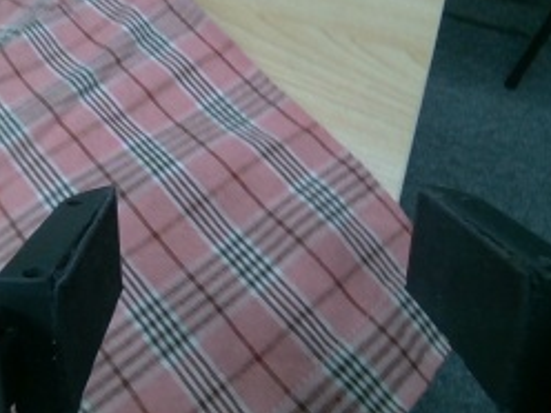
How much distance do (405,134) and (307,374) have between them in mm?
93

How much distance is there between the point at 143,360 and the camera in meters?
0.13

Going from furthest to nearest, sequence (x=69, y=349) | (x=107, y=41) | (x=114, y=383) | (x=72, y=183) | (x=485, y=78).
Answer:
(x=485, y=78) > (x=107, y=41) > (x=72, y=183) > (x=114, y=383) > (x=69, y=349)

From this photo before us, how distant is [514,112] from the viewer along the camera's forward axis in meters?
1.05

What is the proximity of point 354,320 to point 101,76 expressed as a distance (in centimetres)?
12.3

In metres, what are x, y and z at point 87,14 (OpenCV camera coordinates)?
(-0.076, -0.078, 0.185)

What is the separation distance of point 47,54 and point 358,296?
14.3cm

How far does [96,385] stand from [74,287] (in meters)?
0.07

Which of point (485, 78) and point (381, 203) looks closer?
point (381, 203)

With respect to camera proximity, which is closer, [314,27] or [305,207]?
[305,207]

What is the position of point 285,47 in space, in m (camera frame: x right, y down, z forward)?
(0.004, -0.064, 0.194)

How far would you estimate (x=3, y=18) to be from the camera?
181mm

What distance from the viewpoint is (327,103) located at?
7.15 inches

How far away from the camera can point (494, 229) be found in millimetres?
84

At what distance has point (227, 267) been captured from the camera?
0.475 ft

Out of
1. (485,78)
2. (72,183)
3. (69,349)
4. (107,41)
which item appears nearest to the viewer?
(69,349)

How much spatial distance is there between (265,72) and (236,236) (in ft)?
0.24

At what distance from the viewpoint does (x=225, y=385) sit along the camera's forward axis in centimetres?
12.9

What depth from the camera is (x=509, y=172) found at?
0.97 meters

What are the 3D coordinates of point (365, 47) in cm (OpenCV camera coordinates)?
(3.6, -6.4, 19.8)

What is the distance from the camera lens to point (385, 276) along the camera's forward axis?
14.8cm

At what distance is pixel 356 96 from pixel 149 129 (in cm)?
7.8

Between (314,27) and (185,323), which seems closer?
(185,323)
